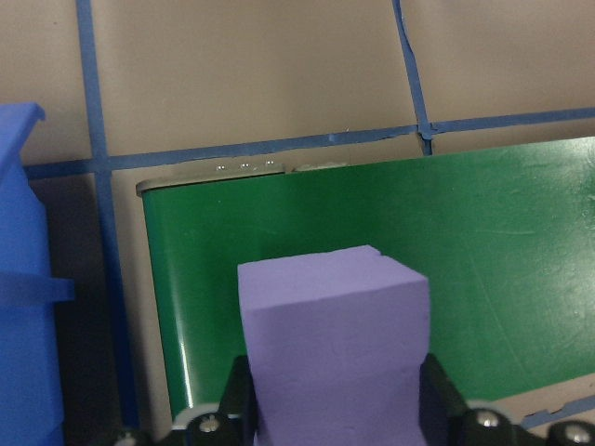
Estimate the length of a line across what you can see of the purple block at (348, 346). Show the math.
True size ~ 5.8 cm
Edges: (247, 346), (428, 346)
Size in pixels = 428 - 247 = 181 px
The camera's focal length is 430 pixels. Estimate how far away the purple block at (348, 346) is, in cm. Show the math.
Depth = focal length * true size / size in pixels = 430 * 5.8 / 181 = 13.8 cm
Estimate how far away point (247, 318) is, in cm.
13.4
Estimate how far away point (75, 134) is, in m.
0.292
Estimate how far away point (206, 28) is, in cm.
32.2
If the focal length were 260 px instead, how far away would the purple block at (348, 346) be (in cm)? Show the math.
Depth = focal length * true size / size in pixels = 260 * 5.8 / 181 = 8.3 cm
